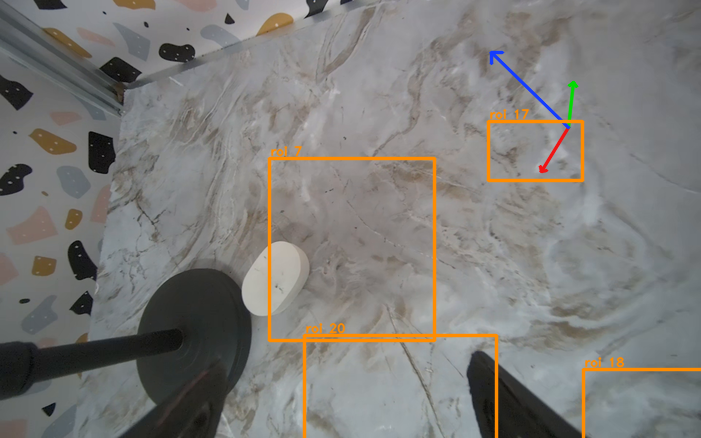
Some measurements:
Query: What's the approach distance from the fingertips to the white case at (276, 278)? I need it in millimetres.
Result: Around 97 mm.
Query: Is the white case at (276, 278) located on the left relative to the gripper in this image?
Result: Yes.
